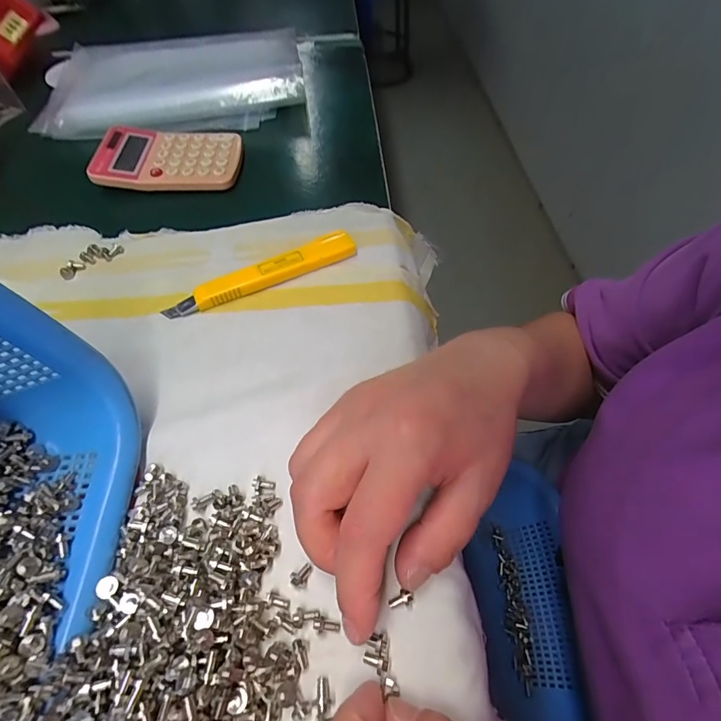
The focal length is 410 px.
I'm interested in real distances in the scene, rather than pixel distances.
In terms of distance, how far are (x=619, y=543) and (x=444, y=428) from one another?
12.0 cm

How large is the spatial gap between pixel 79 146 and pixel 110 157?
0.09m

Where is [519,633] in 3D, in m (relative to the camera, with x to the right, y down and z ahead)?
(0.133, 0.229, 0.342)

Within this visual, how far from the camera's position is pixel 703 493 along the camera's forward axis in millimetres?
174

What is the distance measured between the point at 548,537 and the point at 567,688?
0.10 metres

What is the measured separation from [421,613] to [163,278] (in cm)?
26.0

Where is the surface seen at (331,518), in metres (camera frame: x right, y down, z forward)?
(-0.012, 0.063, 0.164)

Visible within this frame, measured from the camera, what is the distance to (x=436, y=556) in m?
0.17

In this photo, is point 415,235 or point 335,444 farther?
point 415,235

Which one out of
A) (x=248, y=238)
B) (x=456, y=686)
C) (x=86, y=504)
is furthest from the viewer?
(x=248, y=238)

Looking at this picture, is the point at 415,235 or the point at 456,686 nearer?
the point at 456,686

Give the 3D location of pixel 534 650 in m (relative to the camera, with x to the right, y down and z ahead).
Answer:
(0.142, 0.237, 0.332)

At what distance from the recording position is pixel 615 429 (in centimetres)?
23.0

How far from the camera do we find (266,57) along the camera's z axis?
0.43 metres

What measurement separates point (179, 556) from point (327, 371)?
11.7 centimetres

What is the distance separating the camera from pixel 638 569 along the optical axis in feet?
0.63

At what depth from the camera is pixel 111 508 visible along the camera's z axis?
19.2 centimetres

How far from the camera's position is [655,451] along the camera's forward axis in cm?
20.2

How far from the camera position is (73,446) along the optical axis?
20.6 cm

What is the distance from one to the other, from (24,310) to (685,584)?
0.30 m

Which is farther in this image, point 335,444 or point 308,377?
point 308,377

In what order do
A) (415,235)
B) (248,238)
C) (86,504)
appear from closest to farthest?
(86,504) < (248,238) < (415,235)

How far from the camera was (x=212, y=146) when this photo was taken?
1.173 ft
